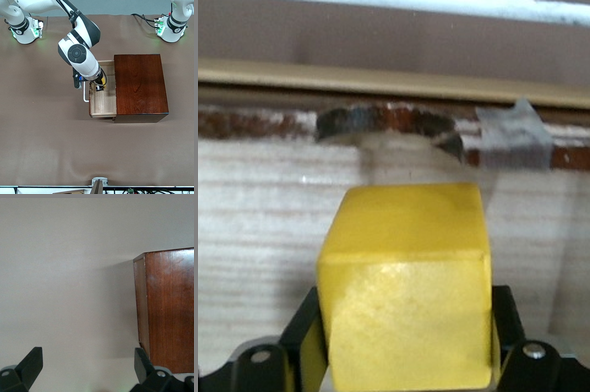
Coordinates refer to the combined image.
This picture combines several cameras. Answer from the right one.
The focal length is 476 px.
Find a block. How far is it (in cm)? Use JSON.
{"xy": [403, 285], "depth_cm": 12.9}
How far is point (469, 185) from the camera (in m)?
0.17
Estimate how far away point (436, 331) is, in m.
0.13
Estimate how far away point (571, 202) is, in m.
0.21
